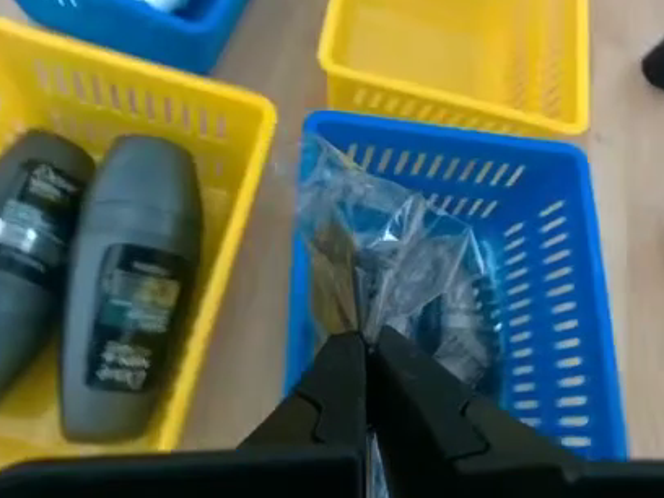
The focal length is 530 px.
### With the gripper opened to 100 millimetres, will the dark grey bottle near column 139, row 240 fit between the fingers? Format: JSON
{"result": true}

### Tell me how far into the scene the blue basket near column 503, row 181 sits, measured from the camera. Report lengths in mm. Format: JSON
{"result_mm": 217}

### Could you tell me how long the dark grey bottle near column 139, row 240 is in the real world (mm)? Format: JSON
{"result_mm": 108}

